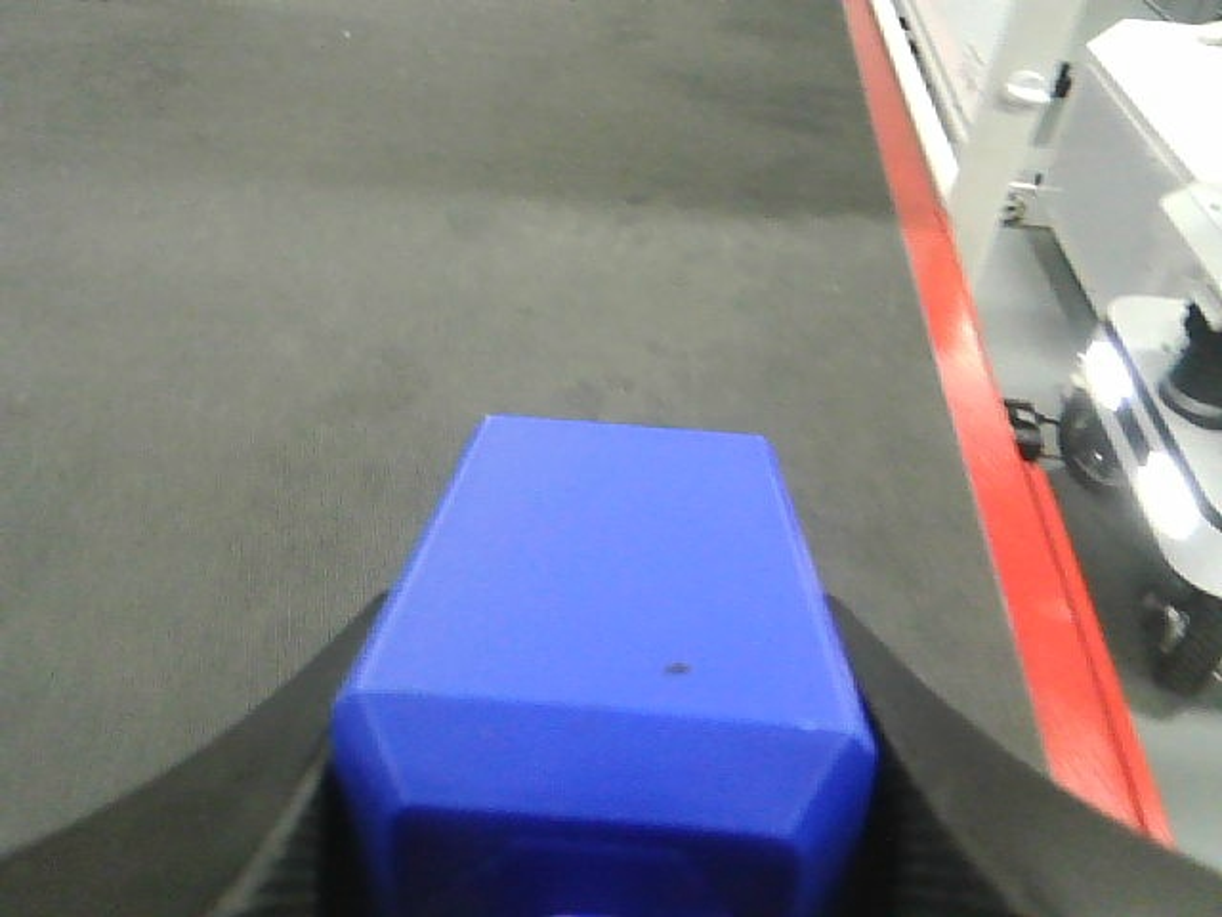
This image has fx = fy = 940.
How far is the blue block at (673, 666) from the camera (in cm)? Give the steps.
True span ≈ 4.7 cm
Endpoints: (356, 666), (846, 666)
Span in the image = 846 - 356 = 490 px
Depth = focal length · true span / span in the image = 940 · 4.7 / 490 = 9.0 cm
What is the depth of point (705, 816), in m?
0.079
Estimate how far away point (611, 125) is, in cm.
73.4
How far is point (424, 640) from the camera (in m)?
0.093
